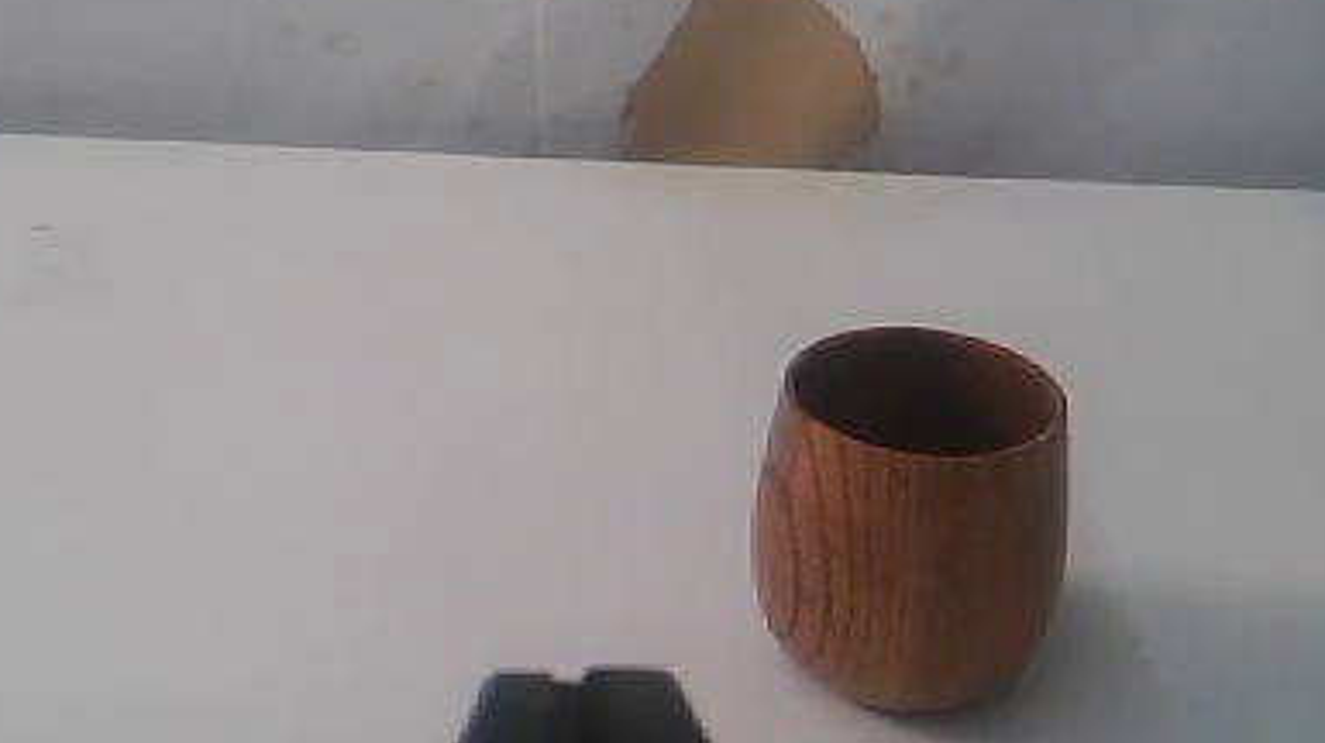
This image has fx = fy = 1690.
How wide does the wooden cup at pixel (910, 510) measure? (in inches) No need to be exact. 3 in
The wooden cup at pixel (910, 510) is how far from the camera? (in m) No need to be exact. 0.38 m
